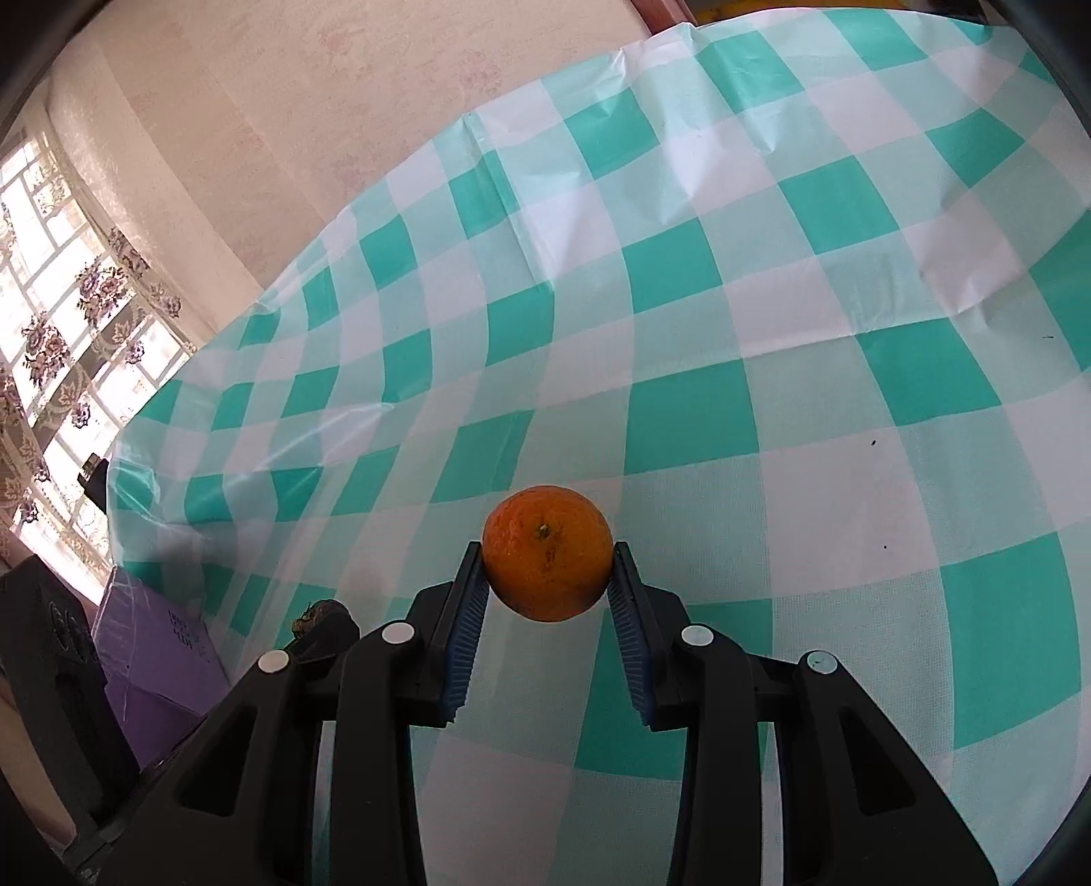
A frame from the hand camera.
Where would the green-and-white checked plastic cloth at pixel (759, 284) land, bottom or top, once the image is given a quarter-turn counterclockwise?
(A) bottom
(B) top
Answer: B
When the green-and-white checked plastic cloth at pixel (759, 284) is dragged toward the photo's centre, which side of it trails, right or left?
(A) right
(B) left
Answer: A
